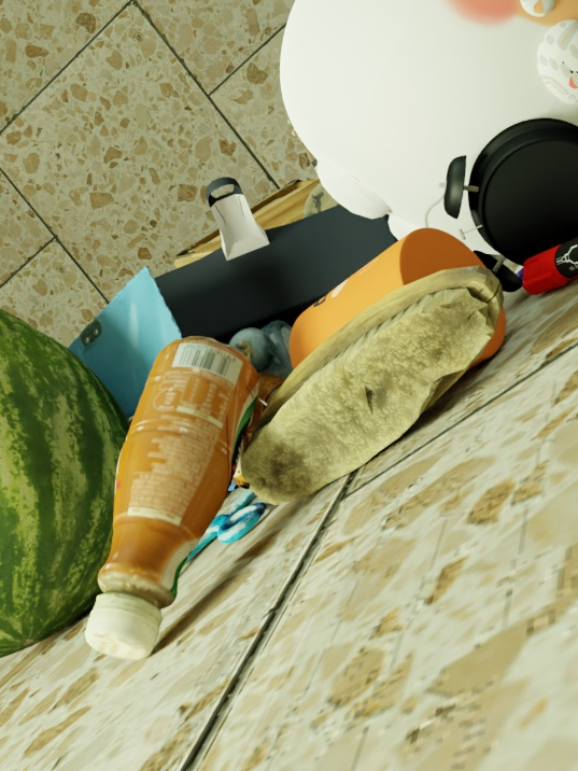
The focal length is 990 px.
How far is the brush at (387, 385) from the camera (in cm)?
49.8
